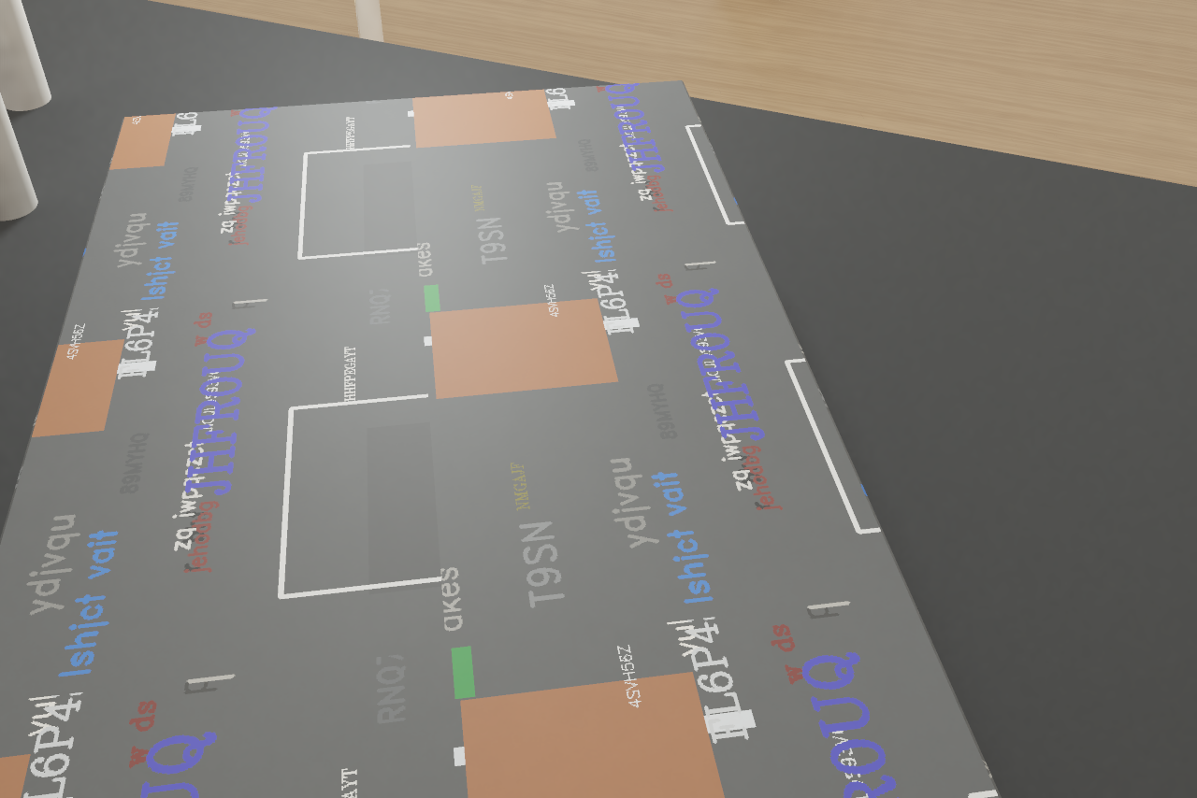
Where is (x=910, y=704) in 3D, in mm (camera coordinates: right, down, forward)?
(58, 57, 227)

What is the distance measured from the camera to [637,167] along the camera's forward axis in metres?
0.373

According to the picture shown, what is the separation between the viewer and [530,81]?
1.751 feet

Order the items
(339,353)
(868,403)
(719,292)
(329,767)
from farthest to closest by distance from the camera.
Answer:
1. (868,403)
2. (719,292)
3. (339,353)
4. (329,767)

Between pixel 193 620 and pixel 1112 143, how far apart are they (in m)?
1.765

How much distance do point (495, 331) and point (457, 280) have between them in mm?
25

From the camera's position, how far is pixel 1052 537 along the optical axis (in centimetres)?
33.2

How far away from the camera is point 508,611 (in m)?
0.243

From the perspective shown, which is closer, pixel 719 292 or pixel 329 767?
pixel 329 767

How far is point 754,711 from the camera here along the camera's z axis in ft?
0.740

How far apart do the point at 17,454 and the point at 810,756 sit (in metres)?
0.253

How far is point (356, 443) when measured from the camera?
27.9 centimetres

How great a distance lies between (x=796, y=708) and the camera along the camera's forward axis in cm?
22.6

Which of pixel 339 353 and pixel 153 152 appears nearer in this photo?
pixel 339 353

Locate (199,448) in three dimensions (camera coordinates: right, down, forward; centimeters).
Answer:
(-9.1, 1.1, 27.8)

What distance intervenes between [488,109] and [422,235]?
0.248ft

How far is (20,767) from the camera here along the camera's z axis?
0.216m

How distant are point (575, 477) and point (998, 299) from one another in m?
0.207

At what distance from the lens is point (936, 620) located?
0.310m

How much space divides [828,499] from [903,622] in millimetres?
35

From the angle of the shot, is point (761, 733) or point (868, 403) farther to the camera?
point (868, 403)

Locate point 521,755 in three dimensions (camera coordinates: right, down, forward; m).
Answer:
(-0.014, 0.064, 0.218)

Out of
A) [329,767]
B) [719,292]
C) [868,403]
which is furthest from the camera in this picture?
[868,403]
